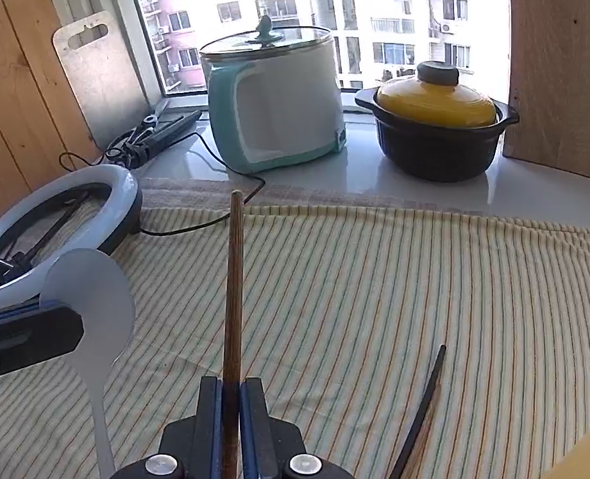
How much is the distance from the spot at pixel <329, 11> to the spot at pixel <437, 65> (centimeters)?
The distance is about 23.7cm.
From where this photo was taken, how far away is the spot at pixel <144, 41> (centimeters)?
Maybe 64.1cm.
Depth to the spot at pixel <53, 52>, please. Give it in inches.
18.9in from the camera.
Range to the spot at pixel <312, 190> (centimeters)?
About 43.3cm.
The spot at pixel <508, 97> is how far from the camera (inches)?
That's 17.4in.
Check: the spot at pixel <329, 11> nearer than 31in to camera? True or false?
True.
